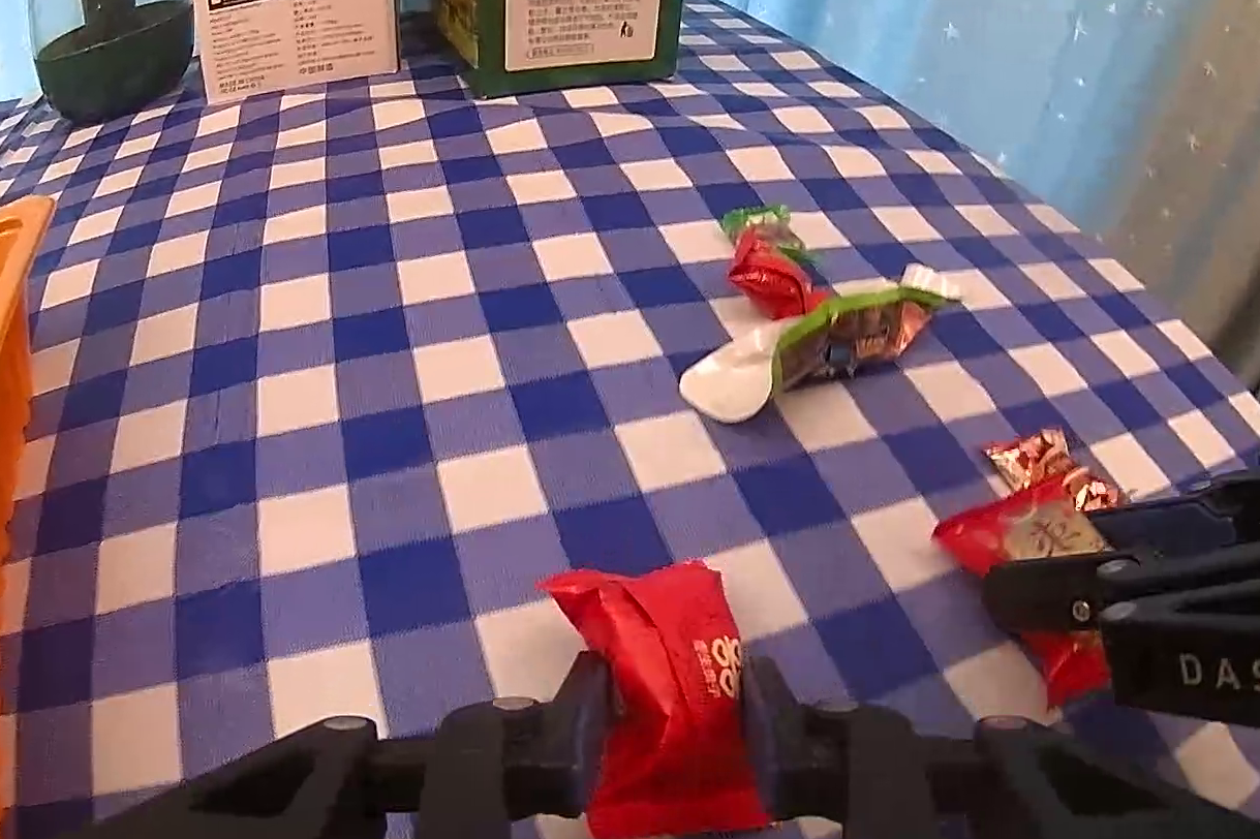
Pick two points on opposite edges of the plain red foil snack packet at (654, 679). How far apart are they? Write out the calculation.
True size ≈ 5.5 cm
Endpoints: (634, 576), (685, 836)
Size in the image = sqrt((685 - 634)^2 + (836 - 576)^2) = 265 px
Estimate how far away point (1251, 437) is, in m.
0.283
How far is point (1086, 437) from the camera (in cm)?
26.7
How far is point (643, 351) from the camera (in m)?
0.266
